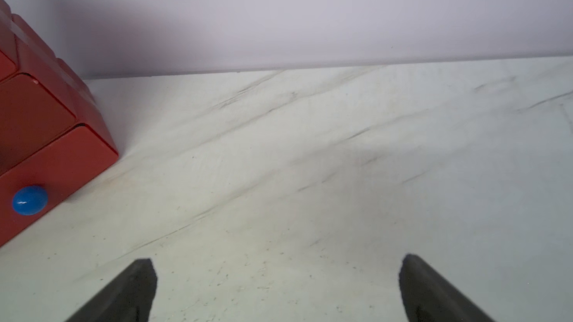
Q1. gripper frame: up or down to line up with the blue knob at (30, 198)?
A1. down

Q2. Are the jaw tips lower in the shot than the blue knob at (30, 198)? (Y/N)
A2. Y

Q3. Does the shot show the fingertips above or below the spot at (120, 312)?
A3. above

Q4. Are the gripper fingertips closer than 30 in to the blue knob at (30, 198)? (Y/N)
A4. Y

